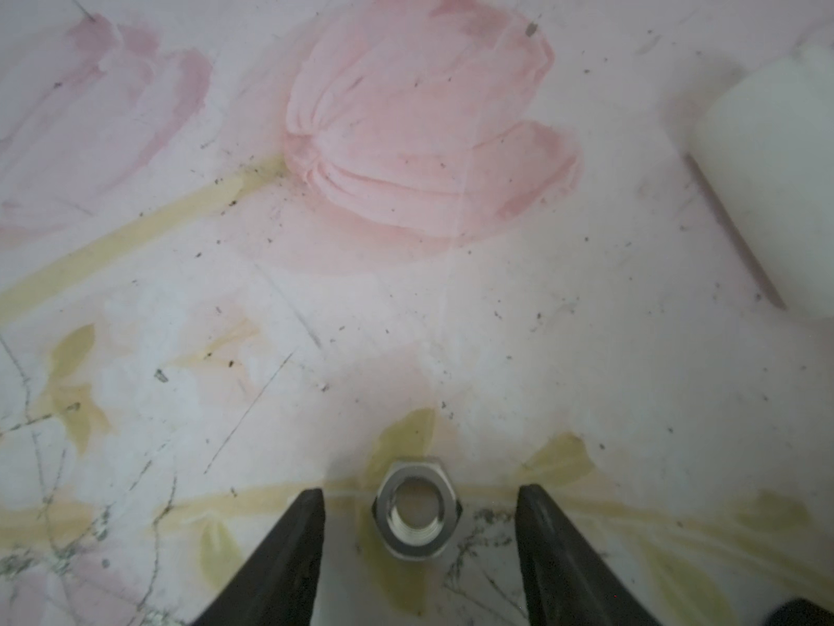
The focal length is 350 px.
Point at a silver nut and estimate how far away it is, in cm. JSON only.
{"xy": [416, 542], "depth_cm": 9.2}
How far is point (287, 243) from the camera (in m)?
0.121
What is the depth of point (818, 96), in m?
0.091
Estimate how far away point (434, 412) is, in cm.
10.5
